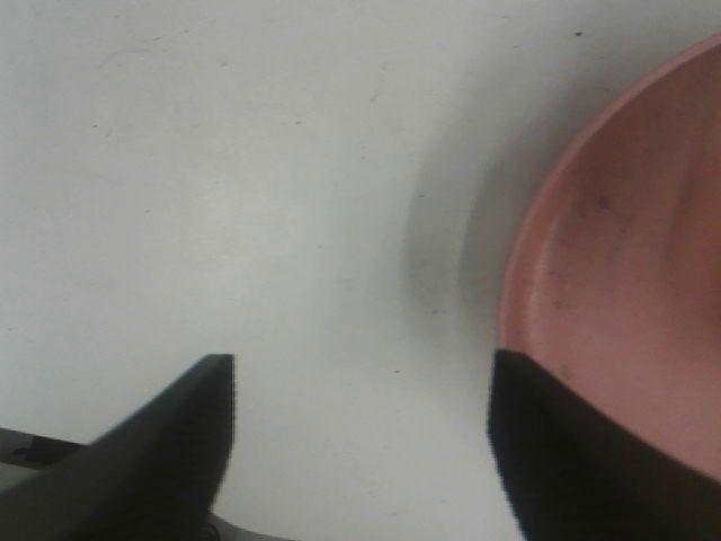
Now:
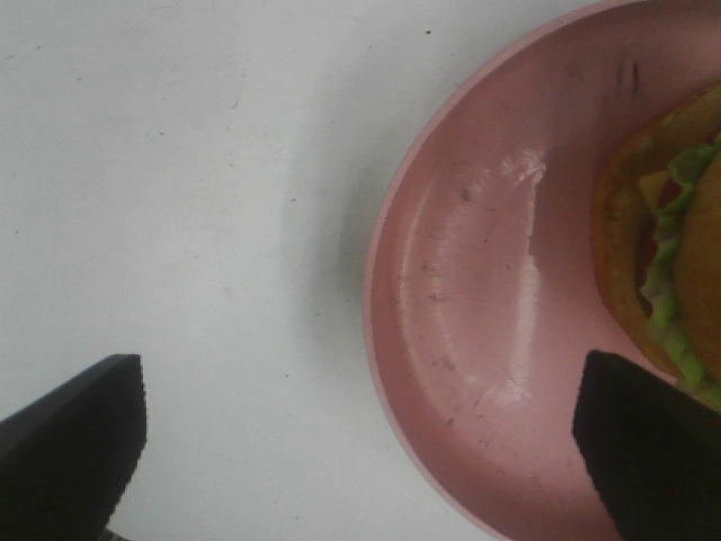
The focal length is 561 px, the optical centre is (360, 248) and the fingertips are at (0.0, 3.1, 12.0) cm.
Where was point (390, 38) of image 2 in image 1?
[538, 38]
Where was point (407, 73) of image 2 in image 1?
[552, 74]
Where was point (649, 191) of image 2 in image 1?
out of view
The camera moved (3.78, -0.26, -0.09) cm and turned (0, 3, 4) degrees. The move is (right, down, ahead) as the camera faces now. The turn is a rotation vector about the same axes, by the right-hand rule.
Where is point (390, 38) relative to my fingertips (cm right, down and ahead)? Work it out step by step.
Same point in image 1: (538, 38)
Lens distortion: small
With the camera's turn undone = (538, 38) rotated by (0, -3, -4) degrees = (491, 30)
Shift in x = 491 - 390 = 101 px
Pixels from centre = 491 - 360 = 131 px
Depth = (focal length * move right - pixels from centre * move ahead) / shift = (561 * 3.78 - 131 * (-0.09)) / 101 = (2120.58 - (-11.79)) / 101 = 2132.37 / 101 = 21.1 cm
Right of the camera = (x - centre x) * depth / focal length = (390 - 360) * 21.1 / 561 = 1.1 cm
Down from the camera = (y - centre y) * depth / focal length = (38 - 248) * 21.1 / 561 = -7.9 cm
Offset = (right, down, depth) - fingertips = (1.1, -7.9, 21.1) - (0.0, 3.1, 12.0) = (1.1, -11.0, 9.1) cm
Would closing now pinch that exact spot? no
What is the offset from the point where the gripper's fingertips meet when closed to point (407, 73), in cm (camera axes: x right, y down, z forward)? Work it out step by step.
Same point in image 1: (552, 74)
Lens distortion: small
With the camera's turn undone = (552, 74) rotated by (0, -3, -4) degrees = (507, 65)
Shift in x = 507 - 407 = 100 px
Pixels from centre = 507 - 360 = 147 px
Depth = (focal length * move right - pixels from centre * move ahead) / shift = (561 * 3.78 - 147 * (-0.09)) / 100 = (2120.58 - (-13.23)) / 100 = 2133.81 / 100 = 21.3 cm
Right of the camera = (x - centre x) * depth / focal length = (407 - 360) * 21.3 / 561 = 1.8 cm
Down from the camera = (y - centre y) * depth / focal length = (73 - 248) * 21.3 / 561 = -6.6 cm
Offset = (right, down, depth) - fingertips = (1.8, -6.6, 21.3) - (0.0, 3.1, 12.0) = (1.8, -9.7, 9.3) cm
Would closing now pinch that exact spot? no
